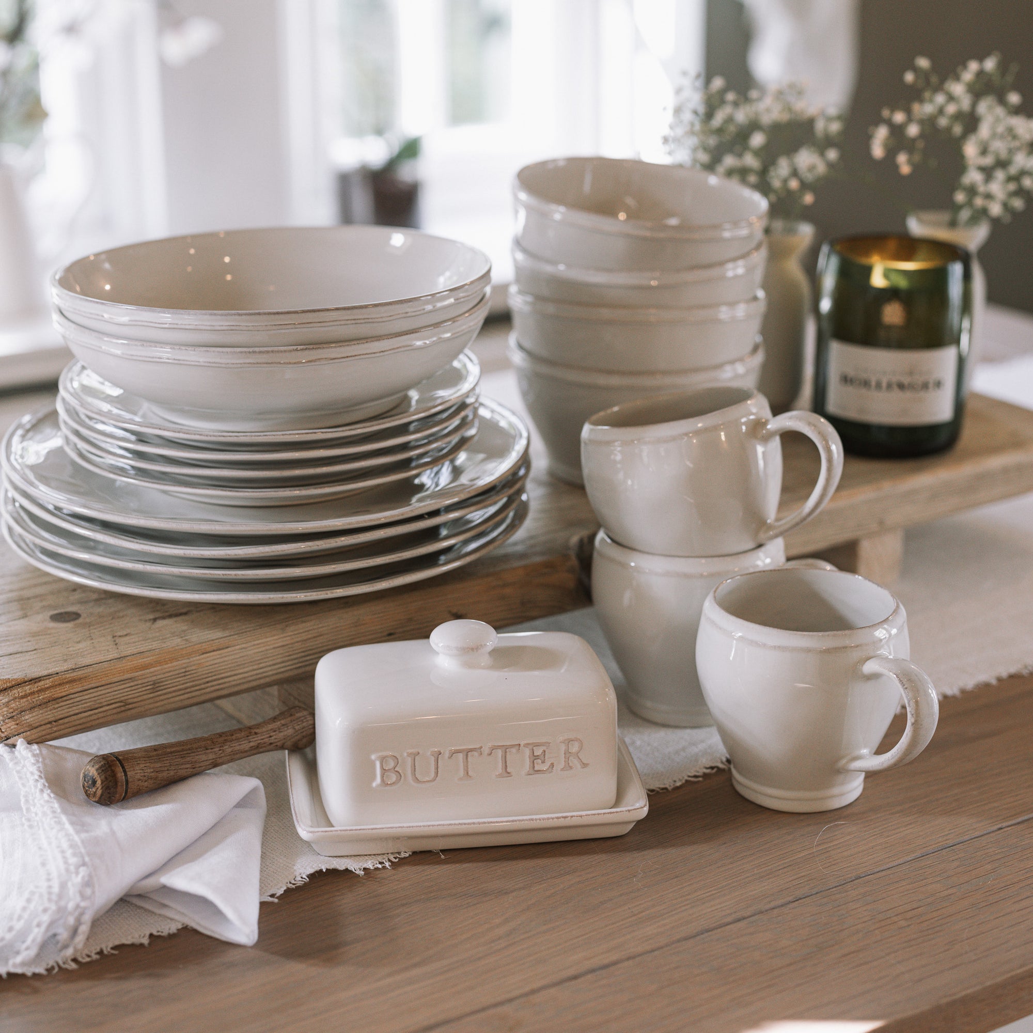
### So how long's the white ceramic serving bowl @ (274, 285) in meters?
Around 0.245 meters

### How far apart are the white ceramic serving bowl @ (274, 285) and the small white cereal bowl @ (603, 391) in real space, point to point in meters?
Around 0.202 meters

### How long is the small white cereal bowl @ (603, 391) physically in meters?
Around 0.143 meters

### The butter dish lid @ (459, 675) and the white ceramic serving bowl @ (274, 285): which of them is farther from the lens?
The white ceramic serving bowl

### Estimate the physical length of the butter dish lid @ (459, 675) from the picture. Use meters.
Around 0.135 meters

